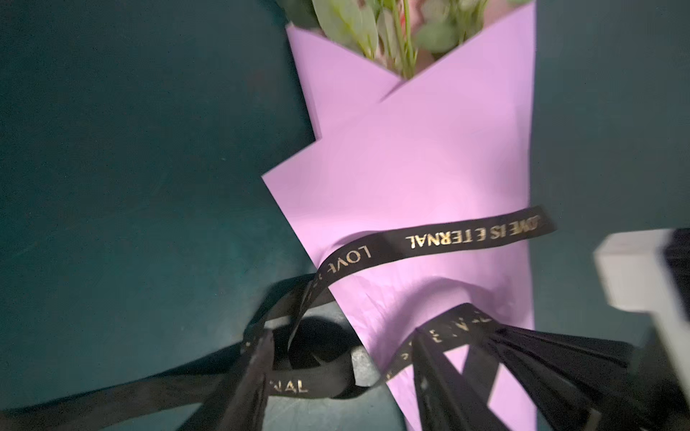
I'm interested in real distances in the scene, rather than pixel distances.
**The point at (605, 203) from the point at (265, 201), distance?**
41.2 cm

**Please tell me the depth of the point at (518, 33) as seen from the camera.**
21.4 cm

**Tell me the distance from the camera to the point at (187, 14).**
18.8 cm

